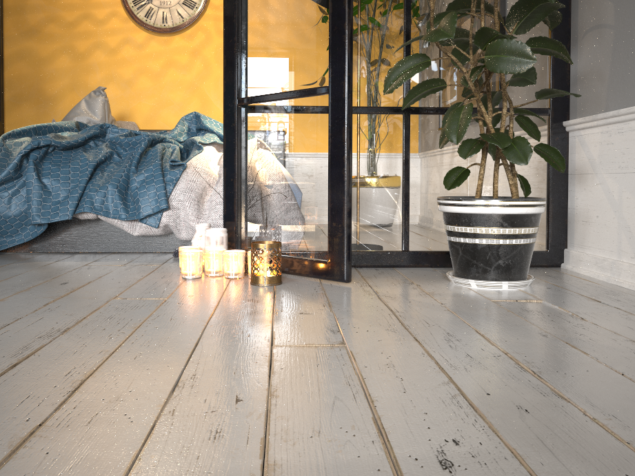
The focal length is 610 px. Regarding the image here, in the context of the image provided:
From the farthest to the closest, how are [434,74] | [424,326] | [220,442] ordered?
[434,74]
[424,326]
[220,442]

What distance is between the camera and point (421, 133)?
246 cm

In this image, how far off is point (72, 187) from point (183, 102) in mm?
2369

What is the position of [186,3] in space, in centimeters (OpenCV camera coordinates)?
(-107, -192, 486)

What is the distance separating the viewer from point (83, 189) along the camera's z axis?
2.77 meters

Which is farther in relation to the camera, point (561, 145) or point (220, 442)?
point (561, 145)

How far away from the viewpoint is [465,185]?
2.48m

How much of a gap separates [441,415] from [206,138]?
2.41 meters

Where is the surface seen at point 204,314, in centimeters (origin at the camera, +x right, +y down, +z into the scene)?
(-29, 20, 159)

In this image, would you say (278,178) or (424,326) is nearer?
(424,326)

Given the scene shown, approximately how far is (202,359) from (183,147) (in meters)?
2.11

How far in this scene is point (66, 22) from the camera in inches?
191

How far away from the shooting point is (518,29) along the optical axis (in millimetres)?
2171

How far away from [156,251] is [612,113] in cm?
204

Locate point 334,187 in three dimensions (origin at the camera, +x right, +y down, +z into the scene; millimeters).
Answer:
(55, -169, 2043)

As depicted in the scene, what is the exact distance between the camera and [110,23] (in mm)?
4881

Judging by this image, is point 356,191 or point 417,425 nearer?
point 417,425

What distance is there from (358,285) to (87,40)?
3909 mm

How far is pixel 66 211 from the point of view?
2.72m

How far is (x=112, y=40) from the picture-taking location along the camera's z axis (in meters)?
4.89

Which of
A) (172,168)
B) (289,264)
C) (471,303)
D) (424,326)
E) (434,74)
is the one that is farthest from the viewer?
(172,168)

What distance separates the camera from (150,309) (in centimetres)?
165

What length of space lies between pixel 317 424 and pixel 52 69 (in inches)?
191
